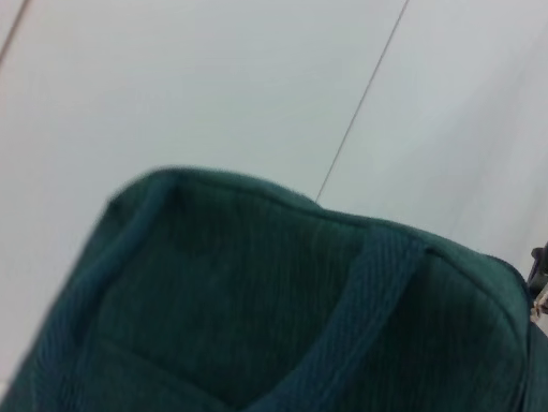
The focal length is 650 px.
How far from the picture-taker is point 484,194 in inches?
40.83

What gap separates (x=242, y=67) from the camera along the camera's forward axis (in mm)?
553

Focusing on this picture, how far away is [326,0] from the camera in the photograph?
60.9cm

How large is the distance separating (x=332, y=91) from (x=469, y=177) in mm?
394

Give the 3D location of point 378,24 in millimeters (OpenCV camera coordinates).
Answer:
(107, -187, 682)

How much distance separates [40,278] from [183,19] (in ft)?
0.712

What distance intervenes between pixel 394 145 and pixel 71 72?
1.463 feet

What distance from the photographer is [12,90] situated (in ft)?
1.331

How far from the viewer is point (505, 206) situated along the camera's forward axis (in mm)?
1124

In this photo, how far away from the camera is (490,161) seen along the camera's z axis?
3.323ft

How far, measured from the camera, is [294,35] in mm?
591

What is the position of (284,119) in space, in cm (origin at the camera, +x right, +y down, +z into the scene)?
(1.0, -8.1, 61.6)

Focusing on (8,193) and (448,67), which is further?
(448,67)

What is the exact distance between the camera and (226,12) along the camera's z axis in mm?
520

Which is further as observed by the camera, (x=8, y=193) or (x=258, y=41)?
(x=258, y=41)

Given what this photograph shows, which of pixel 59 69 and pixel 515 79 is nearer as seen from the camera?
pixel 59 69

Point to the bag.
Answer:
(275, 366)

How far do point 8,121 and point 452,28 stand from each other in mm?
565
